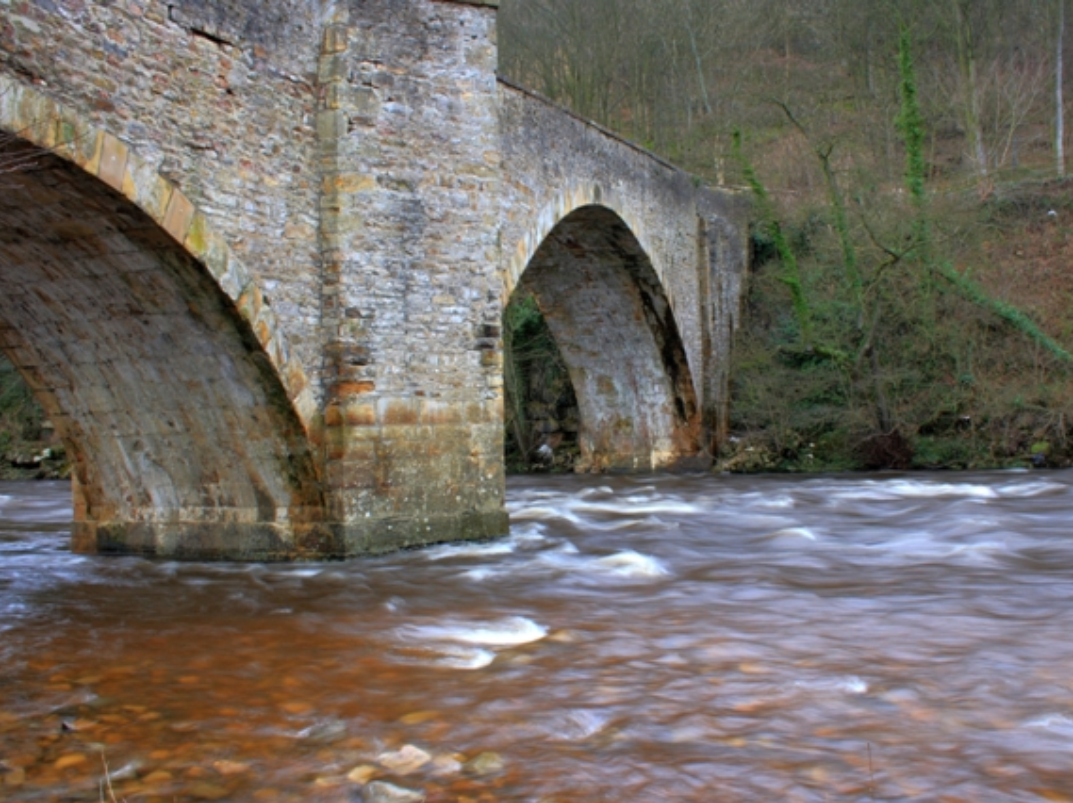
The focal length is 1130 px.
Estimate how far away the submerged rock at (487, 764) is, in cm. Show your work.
Endpoints: (464, 768), (504, 759)
True size: about 13.8 cm
Size in pixels = sqrt((504 - 464)^2 + (768 - 759)^2) = 41 px
Depth = focal length * true size / size in pixels = 1130 * 13.8 / 41 = 380.3 cm
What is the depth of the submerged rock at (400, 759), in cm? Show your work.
Endpoints: (383, 767), (428, 751)
True size: about 15.9 cm
Size in pixels = sqrt((428 - 383)^2 + (767 - 751)^2) = 48 px
Depth = focal length * true size / size in pixels = 1130 * 15.9 / 48 = 374.3 cm
